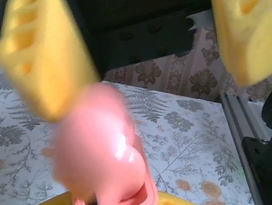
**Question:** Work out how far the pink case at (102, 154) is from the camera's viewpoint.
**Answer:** ~6.3cm.

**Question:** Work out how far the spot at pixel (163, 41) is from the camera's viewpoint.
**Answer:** ~15.1cm.

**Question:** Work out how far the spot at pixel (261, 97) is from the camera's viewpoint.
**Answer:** ~71.2cm.

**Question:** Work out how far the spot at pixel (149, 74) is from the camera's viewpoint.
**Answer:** ~72.6cm.

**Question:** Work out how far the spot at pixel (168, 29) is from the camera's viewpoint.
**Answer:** ~14.6cm.

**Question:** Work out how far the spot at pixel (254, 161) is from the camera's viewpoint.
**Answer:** ~45.9cm.

